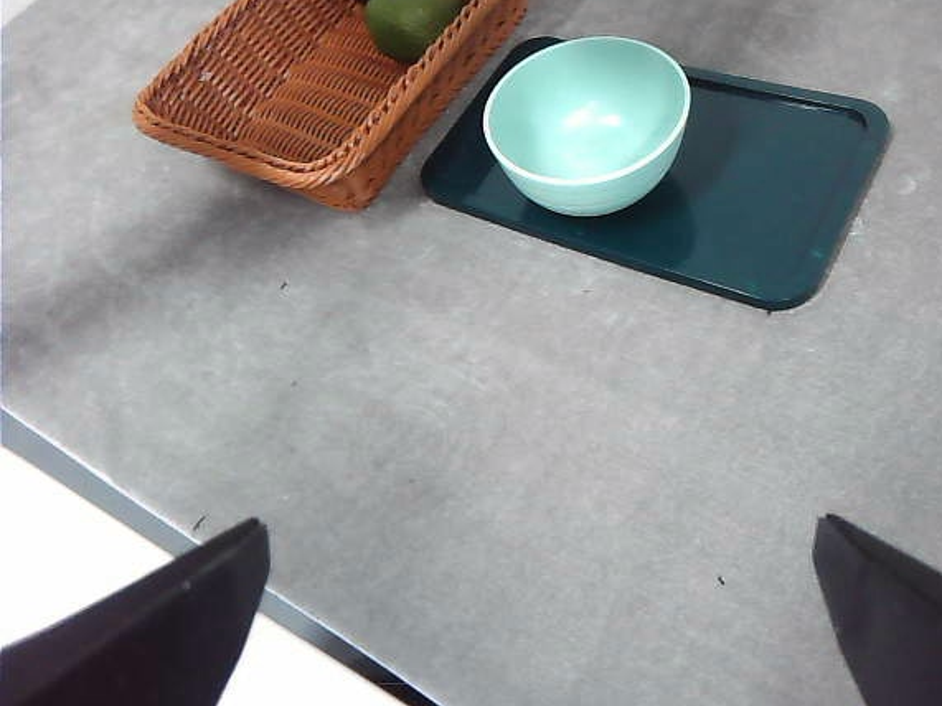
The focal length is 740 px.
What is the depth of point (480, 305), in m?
0.44
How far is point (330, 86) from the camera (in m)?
0.56
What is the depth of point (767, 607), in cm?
33.2
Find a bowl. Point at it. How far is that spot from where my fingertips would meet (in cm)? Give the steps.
Where the fingertips would meet: pixel (547, 540), depth ≈ 12.3 cm
Bowl: pixel (588, 122), depth ≈ 48.2 cm
Forward = object depth − fingertip depth = 48.2 − 12.3 = 35.9 cm
Right of the fingertips ≈ 2.9 cm
Down from the fingertips ≈ -18.5 cm
Distance = √(forward² + right² + down²) = √(35.9² + 2.9² + (-18.5)²) = 40.5 cm
